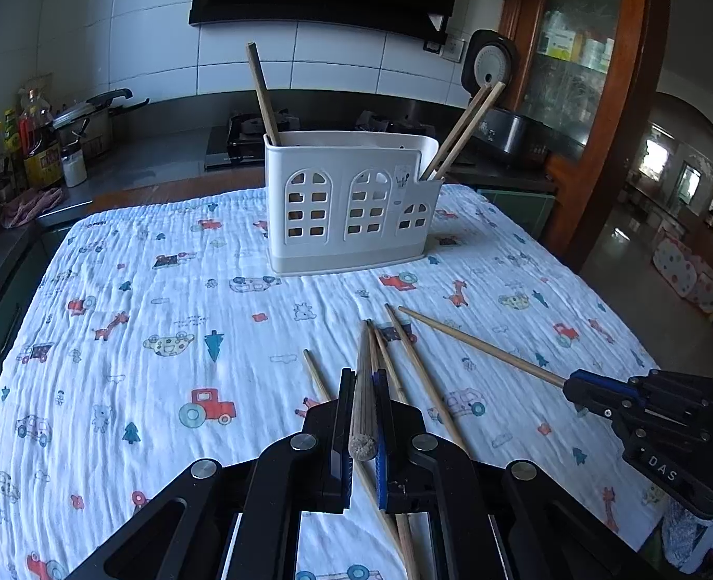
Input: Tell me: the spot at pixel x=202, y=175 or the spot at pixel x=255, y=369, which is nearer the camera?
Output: the spot at pixel x=255, y=369
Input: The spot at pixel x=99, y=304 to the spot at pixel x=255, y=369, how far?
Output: approx. 21.1 centimeters
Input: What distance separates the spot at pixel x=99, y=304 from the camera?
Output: approx. 27.2 centimeters
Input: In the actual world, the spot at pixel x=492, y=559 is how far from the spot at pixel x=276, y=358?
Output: approx. 23.9 centimeters
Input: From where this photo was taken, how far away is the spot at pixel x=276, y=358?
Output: approx. 25.8 centimeters
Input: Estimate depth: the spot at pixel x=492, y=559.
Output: approx. 3.6 centimeters
